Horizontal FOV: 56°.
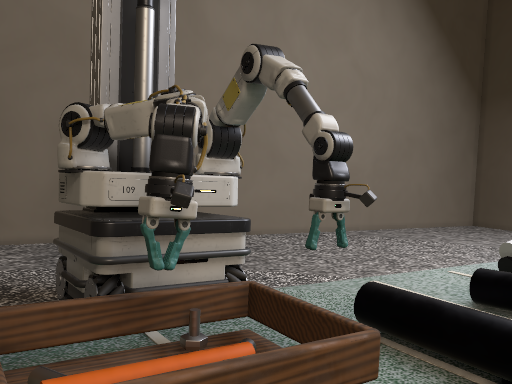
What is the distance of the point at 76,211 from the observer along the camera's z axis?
51.91 inches

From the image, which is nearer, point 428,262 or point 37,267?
point 37,267

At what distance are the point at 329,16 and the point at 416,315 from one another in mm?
2501

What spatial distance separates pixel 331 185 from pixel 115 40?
777 mm

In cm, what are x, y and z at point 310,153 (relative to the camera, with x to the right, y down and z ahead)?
(35.0, -24.7, 306.9)

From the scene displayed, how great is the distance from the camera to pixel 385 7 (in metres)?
3.37

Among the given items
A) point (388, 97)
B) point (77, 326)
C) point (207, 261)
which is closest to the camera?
point (77, 326)

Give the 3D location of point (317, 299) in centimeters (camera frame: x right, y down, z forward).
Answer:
(18.1, 31.7, 140.8)

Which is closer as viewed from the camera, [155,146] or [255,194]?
[155,146]

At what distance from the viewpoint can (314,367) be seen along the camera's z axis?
27.31 inches

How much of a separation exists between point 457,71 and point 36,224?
333.5cm

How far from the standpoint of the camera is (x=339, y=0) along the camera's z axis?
10.247ft

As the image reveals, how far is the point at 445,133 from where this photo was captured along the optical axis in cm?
384.7

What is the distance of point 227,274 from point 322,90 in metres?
2.14

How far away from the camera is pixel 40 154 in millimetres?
2175

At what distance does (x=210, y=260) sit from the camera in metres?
1.15

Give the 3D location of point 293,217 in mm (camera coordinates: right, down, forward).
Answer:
(237, 161, 3025)

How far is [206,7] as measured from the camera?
2.59m

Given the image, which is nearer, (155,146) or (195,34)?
(155,146)

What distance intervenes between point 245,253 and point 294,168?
1.85 metres

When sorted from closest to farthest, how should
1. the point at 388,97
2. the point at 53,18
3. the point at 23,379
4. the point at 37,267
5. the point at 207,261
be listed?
the point at 23,379 < the point at 207,261 < the point at 37,267 < the point at 53,18 < the point at 388,97

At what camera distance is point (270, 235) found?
2.87m

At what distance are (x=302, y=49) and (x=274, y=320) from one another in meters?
2.31
